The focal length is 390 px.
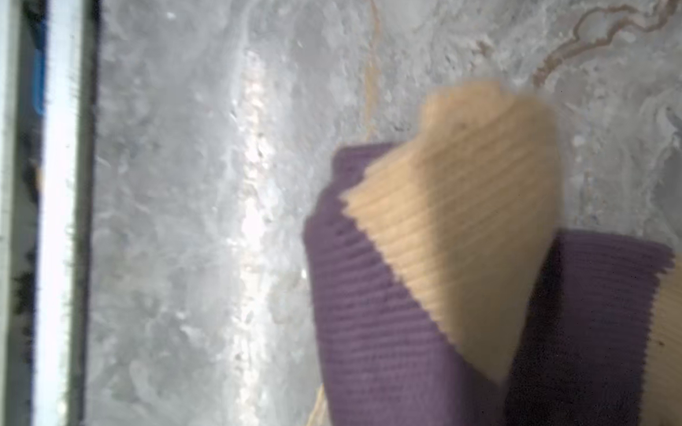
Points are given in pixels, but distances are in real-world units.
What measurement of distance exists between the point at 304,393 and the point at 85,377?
60mm

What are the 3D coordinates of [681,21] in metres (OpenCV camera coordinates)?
(0.100, -0.053, 0.103)

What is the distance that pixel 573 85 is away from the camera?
106 millimetres

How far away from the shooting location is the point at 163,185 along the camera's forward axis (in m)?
0.120

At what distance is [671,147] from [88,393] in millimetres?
178

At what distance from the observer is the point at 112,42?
0.125 metres

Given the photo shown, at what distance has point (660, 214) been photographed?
0.099m

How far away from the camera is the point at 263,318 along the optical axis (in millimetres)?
113

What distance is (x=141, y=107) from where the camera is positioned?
0.122 m

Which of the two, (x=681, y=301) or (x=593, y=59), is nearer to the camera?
(x=681, y=301)

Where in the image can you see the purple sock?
(399, 358)

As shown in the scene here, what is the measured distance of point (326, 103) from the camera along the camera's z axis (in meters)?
0.115

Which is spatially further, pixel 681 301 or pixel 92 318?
pixel 92 318

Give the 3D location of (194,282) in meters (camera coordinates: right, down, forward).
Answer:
(-0.039, 0.019, 0.116)

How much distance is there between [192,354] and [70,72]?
80 millimetres

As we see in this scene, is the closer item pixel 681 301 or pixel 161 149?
pixel 681 301

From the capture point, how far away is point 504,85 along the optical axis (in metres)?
0.108

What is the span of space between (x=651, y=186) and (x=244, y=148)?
0.386 feet
